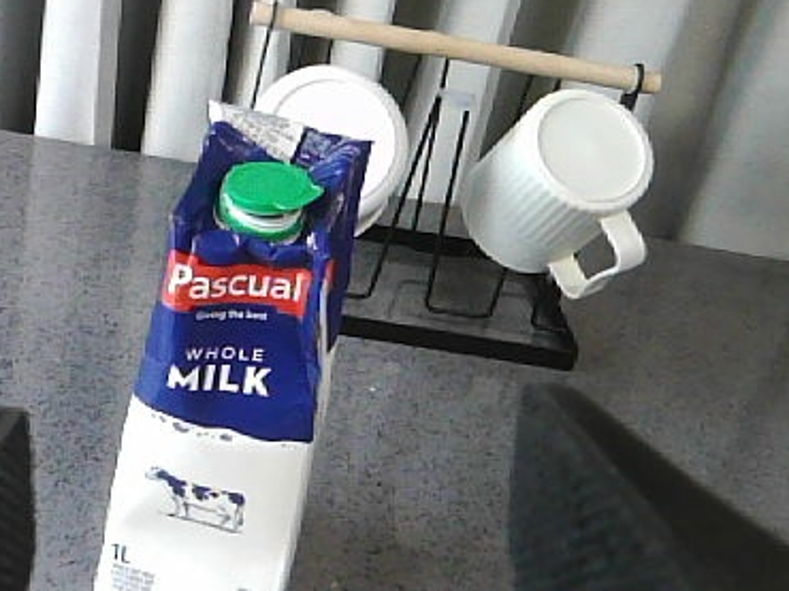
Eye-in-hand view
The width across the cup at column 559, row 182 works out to 0.12 m.
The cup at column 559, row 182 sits 0.57 m from the camera.
